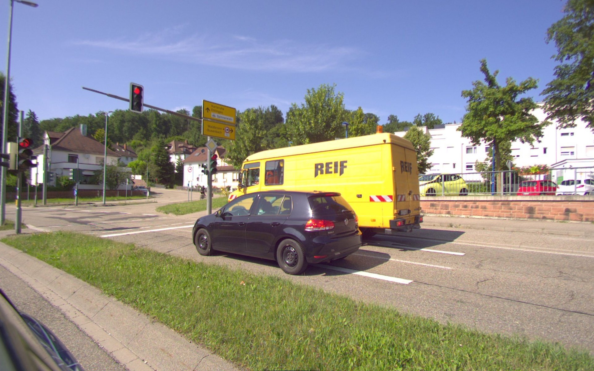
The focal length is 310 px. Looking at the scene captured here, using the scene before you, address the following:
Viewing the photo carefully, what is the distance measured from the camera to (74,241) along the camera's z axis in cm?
789

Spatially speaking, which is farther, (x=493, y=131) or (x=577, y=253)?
(x=493, y=131)

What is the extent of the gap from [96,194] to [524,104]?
54970 millimetres

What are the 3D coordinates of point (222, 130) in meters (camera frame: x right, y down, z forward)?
(-4.08, -3.09, 18.13)

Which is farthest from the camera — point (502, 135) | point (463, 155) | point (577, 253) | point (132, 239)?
point (463, 155)

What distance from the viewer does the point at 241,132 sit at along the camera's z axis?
3108 cm

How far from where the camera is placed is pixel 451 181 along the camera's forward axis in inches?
657

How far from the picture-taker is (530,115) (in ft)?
47.0

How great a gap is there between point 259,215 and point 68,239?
17.9 feet

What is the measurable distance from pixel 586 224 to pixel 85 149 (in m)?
62.9

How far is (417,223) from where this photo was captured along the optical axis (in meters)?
8.10

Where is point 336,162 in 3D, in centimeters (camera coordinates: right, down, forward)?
(114, -56, 807)

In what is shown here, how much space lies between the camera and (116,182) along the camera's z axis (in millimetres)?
49690

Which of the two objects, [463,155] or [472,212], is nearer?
[472,212]

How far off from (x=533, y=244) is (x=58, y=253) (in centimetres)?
1101

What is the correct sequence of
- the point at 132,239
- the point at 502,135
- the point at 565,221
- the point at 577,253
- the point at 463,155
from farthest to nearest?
the point at 463,155
the point at 502,135
the point at 565,221
the point at 132,239
the point at 577,253

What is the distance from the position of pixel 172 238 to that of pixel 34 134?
3178 inches

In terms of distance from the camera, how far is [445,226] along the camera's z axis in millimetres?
11447

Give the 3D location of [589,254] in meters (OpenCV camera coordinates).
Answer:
(6.40, 1.48, 6.66)

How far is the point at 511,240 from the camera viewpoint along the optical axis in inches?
325

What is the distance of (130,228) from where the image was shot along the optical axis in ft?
42.7

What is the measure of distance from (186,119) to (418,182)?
42.2 ft

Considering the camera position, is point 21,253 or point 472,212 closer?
point 21,253
